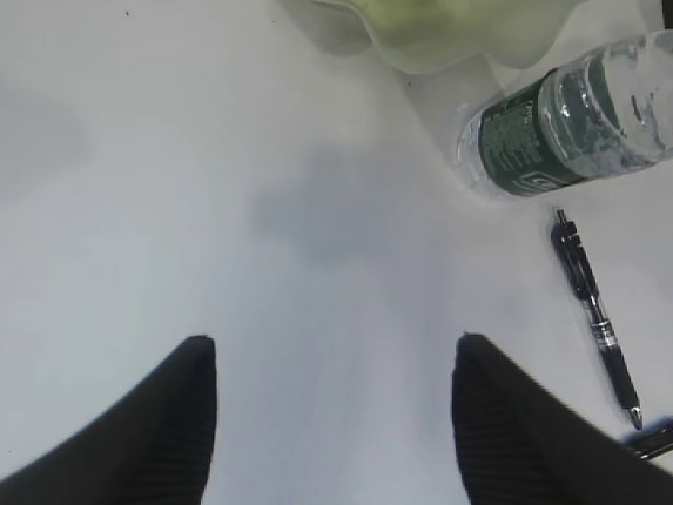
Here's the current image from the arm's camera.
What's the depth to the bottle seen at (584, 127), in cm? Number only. 26.2
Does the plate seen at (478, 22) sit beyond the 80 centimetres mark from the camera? no
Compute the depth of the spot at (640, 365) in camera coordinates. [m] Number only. 0.389
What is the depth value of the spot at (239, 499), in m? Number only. 0.297
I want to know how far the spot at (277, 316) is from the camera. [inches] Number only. 12.2
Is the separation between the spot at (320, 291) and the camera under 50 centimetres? yes
